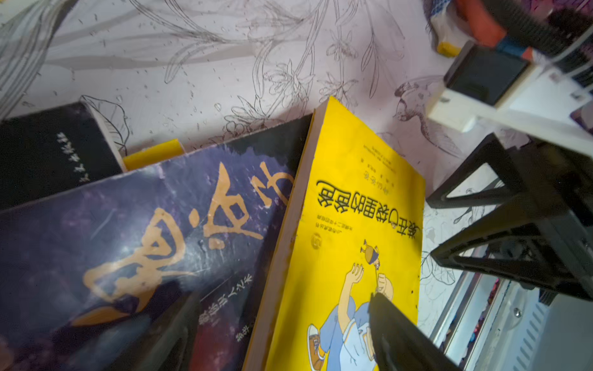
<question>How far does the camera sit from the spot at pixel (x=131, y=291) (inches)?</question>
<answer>Around 3.4 inches.</answer>
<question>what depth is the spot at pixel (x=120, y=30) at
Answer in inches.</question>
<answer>About 6.2 inches from the camera.</answer>
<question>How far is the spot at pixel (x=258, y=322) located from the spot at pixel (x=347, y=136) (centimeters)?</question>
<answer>roughly 13.4 centimeters</answer>
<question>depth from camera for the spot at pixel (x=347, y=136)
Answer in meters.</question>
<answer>It's roughly 0.170 meters from the lens.</answer>
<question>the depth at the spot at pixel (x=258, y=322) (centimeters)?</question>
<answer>Depth: 12.2 centimeters.</answer>
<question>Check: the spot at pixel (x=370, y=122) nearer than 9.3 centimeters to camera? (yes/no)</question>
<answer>No.</answer>
